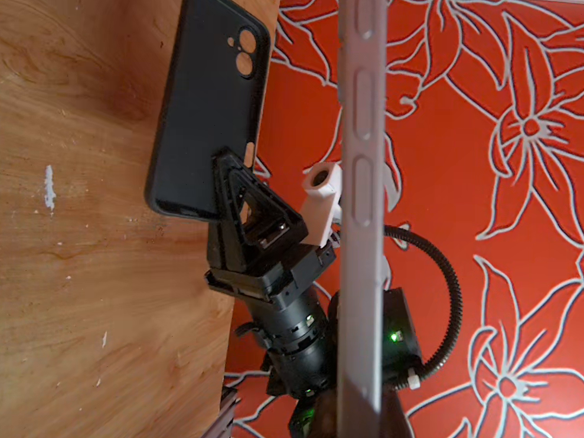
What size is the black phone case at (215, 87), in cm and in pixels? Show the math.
Physical span ~ 15.0 cm
Endpoints: (189, 218), (233, 1)
Apparent span = sqrt((233 - 189)**2 + (218 - 1)**2) = 221 px
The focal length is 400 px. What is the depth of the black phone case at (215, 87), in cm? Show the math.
Distance from the camera = focal length * physical span / apparent span = 400 * 15.0 / 221 = 27.1 cm
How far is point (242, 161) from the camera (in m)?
0.305
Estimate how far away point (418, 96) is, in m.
0.711
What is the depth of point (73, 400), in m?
0.309
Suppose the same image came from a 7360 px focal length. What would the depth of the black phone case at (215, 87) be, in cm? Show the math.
Distance from the camera = focal length * physical span / apparent span = 7360 * 15.0 / 221 = 499.5 cm
